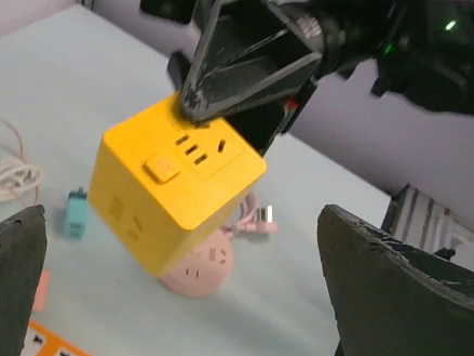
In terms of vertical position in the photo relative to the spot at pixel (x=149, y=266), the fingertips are further up.
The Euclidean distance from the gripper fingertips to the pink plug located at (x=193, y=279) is 42 centimeters.
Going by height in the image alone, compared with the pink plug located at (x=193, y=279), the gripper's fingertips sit higher.
